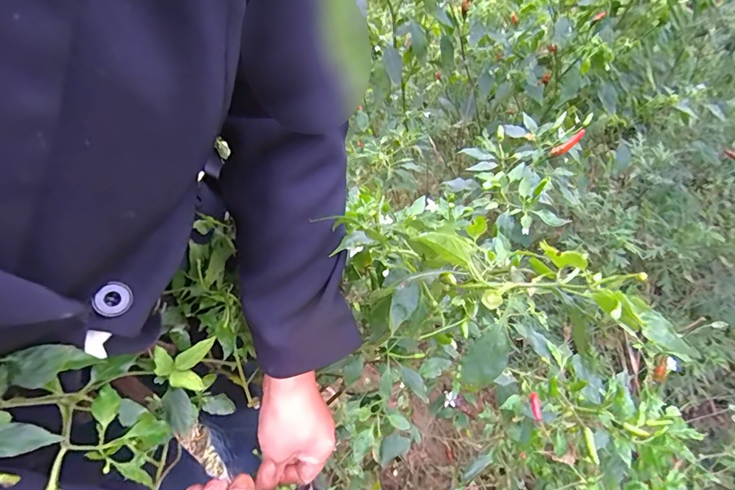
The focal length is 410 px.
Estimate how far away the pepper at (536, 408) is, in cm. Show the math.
Opposite edges: (533, 391), (538, 422)
Actual size ~ 3.0 cm
Size in the image = sqrt((538 - 533)**2 + (422 - 391)**2) = 31 px
Distance = focal length * actual size / size in the image = 410 * 3.0 / 31 = 39.7 cm
